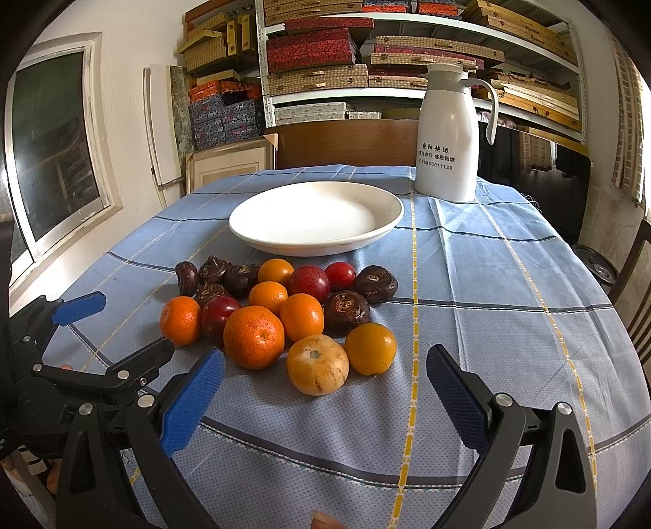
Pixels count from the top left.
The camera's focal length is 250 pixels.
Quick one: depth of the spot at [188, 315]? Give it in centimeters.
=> 18.7 cm.
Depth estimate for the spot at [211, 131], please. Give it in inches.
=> 51.8 in.
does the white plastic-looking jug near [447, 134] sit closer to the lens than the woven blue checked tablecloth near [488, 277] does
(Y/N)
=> N.
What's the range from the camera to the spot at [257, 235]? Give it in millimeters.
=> 343 mm.
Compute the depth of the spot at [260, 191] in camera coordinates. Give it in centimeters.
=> 57.8 cm.
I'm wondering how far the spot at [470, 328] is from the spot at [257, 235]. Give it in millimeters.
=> 290 mm.
